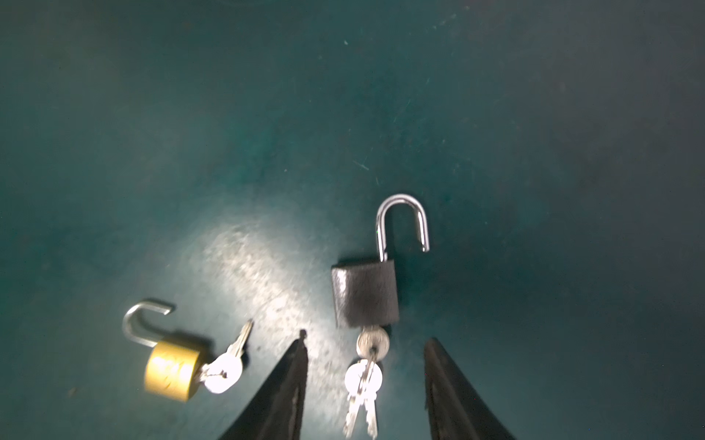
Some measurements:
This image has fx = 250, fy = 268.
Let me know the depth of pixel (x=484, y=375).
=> about 13cm
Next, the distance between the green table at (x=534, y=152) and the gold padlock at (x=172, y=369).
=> about 21cm
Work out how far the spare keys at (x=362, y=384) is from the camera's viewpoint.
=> about 13cm
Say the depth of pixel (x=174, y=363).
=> about 13cm
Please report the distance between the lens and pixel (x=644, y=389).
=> about 13cm
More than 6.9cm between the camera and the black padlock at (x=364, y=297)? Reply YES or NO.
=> YES
